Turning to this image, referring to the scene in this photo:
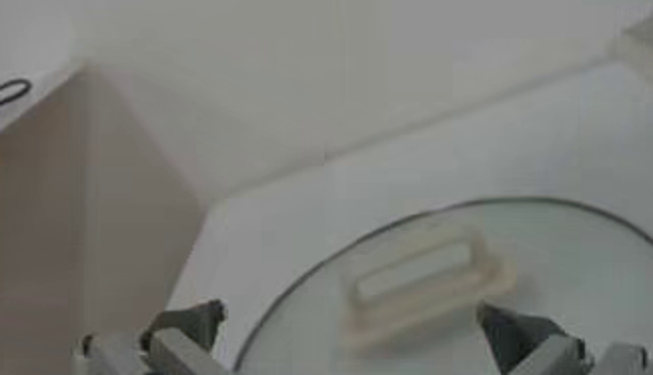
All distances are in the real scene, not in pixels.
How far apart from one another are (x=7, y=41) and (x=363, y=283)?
1.677 ft

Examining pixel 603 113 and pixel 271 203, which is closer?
pixel 603 113

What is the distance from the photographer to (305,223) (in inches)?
23.50

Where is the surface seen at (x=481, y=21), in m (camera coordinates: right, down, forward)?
(0.150, -0.160, 0.632)

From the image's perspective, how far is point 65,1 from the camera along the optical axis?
0.66 m

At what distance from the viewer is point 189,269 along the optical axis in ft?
2.01

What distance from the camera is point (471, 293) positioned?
0.37m

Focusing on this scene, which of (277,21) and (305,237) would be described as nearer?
(305,237)

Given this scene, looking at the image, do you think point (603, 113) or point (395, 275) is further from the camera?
point (603, 113)

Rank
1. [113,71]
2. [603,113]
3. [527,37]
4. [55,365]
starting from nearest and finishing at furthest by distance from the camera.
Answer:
1. [603,113]
2. [527,37]
3. [113,71]
4. [55,365]

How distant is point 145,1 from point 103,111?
13.1 cm

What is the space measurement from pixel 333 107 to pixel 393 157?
0.09 meters

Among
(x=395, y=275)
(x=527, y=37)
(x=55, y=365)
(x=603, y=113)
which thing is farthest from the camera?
(x=55, y=365)

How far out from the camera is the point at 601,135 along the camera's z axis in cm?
53.0

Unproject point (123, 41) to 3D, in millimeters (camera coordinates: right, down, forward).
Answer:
(-209, -150, 672)

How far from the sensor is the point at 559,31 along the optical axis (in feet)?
2.06

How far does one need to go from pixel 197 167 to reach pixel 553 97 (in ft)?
1.23

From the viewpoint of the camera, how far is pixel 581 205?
455 millimetres

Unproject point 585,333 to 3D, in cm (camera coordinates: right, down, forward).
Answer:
(13.9, 7.8, 35.7)

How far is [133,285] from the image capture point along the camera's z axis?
0.79m

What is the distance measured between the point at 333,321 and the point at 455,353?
0.10 metres

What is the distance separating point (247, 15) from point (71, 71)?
0.18 metres

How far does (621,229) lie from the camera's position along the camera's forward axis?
41.8cm
